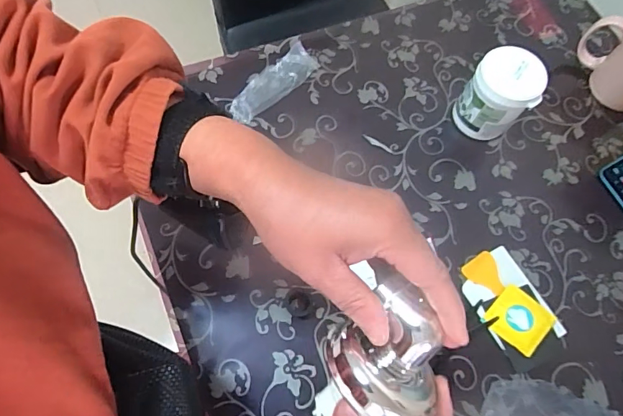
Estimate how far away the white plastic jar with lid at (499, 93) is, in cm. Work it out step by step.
Edges: (526, 49), (471, 139)
Physical span ≈ 14.3 cm
Span in the image = √((526 − 471)² + (139 − 49)²) = 105 px
Focal length ≈ 440 px
Distance = focal length × physical span / span in the image = 440 × 14.3 / 105 = 59.9 cm
